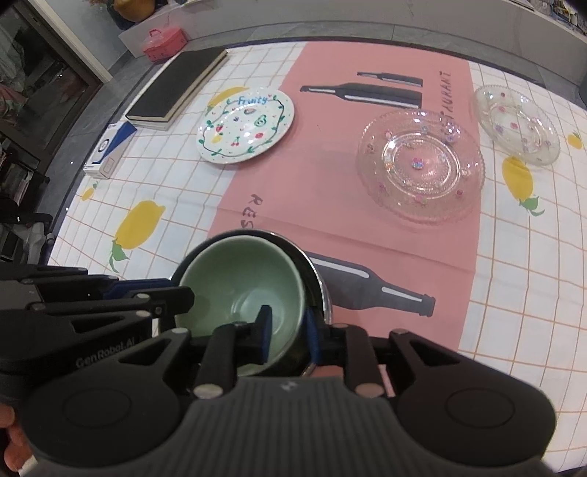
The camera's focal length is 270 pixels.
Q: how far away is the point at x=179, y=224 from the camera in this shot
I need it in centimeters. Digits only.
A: 34.0
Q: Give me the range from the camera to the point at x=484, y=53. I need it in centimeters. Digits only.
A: 79.6
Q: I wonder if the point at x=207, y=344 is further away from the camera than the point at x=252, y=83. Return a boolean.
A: False
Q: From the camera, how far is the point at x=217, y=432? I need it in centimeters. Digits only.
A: 4.2
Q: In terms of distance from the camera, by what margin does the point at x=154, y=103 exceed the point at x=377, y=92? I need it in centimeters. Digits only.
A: 10.0
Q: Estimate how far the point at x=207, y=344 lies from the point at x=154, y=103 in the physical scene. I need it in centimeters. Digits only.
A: 51.7
